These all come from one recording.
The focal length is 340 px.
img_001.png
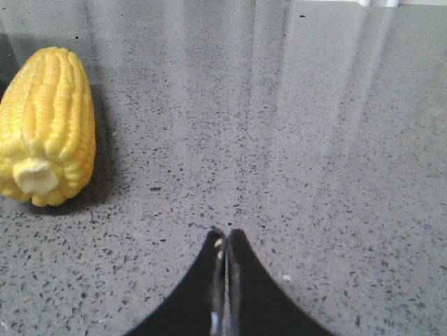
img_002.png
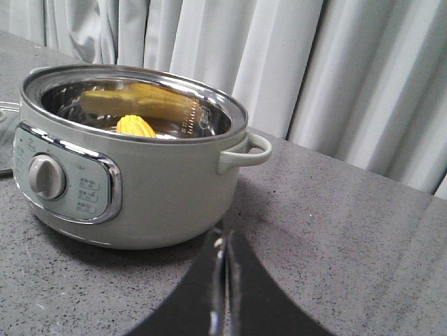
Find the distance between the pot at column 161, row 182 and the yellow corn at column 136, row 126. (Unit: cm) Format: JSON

{"estimate_cm": 13.2}

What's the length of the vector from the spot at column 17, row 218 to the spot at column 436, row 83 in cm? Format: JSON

{"estimate_cm": 67.4}

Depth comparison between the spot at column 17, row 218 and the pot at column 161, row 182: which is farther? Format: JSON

{"estimate": "spot at column 17, row 218"}

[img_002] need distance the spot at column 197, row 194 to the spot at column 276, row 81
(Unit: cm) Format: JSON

{"estimate_cm": 44.2}

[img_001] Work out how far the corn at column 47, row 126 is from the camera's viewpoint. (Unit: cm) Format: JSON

{"estimate_cm": 16.7}

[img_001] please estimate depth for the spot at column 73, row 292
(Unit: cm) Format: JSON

{"estimate_cm": 14.7}

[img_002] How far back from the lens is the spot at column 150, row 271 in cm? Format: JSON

{"estimate_cm": 33.4}

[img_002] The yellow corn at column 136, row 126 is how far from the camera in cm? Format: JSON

{"estimate_cm": 41.0}

